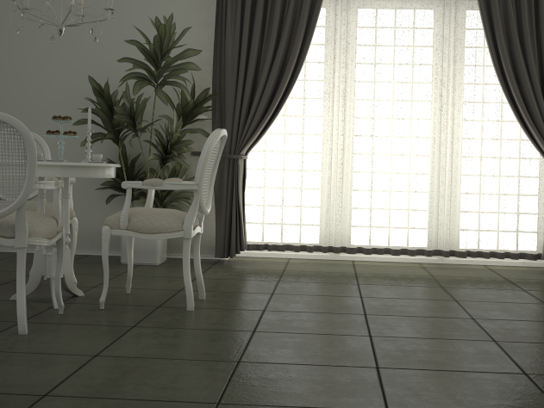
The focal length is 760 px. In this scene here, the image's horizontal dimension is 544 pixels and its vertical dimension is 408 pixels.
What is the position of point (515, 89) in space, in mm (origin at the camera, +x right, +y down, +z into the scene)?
(2073, -970, 6383)

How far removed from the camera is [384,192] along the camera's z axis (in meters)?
6.74

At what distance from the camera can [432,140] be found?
6.66m

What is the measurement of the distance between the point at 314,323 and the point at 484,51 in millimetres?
3591

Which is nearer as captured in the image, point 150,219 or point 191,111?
point 150,219

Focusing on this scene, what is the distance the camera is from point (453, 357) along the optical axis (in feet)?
11.2

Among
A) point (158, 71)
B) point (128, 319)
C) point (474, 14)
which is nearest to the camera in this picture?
point (128, 319)

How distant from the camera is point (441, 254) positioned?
6764mm

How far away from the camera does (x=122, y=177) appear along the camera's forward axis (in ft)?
21.7

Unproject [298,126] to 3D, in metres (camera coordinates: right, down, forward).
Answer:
(0.24, -0.69, 6.77)

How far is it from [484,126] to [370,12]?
4.71 ft

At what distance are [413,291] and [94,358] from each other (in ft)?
8.86

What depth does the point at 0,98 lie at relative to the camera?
7048 millimetres

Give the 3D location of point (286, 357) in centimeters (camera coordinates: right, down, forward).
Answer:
(6, 67, 336)

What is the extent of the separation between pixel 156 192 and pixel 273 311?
243 cm

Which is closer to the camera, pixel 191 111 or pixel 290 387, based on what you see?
pixel 290 387

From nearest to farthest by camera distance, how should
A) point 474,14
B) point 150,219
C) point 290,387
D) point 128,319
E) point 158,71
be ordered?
point 290,387, point 128,319, point 150,219, point 158,71, point 474,14

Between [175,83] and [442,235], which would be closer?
[175,83]

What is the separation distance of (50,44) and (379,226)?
344 cm

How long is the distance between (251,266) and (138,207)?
2077mm

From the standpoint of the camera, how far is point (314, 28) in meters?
6.56

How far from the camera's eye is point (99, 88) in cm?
649

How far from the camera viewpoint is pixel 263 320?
416cm
